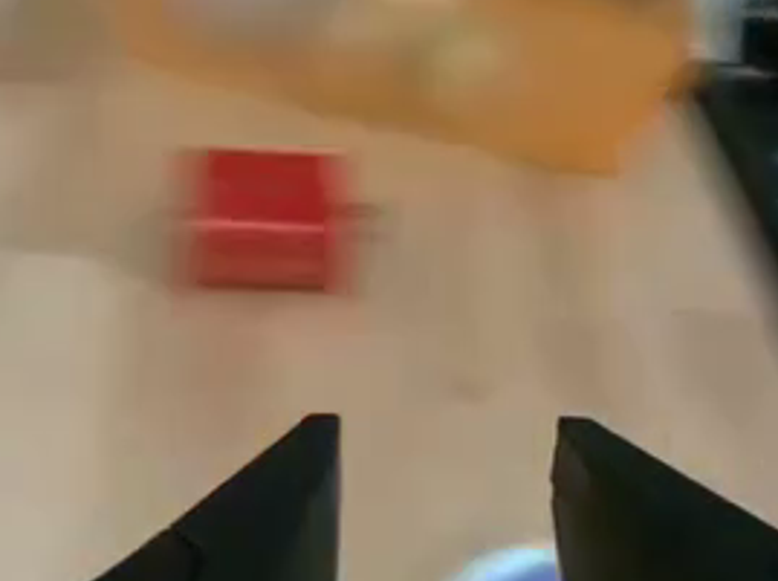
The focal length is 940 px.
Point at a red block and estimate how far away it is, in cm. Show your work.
Location: (267, 200)
Edges: (192, 219), (336, 219)
Apparent size = 336 - 192 = 144 px
Physical size: about 4.7 cm
Depth = focal length * physical size / apparent size = 940 * 4.7 / 144 = 30.7 cm
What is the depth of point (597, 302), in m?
0.339
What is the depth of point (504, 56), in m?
0.368
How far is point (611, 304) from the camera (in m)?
0.340
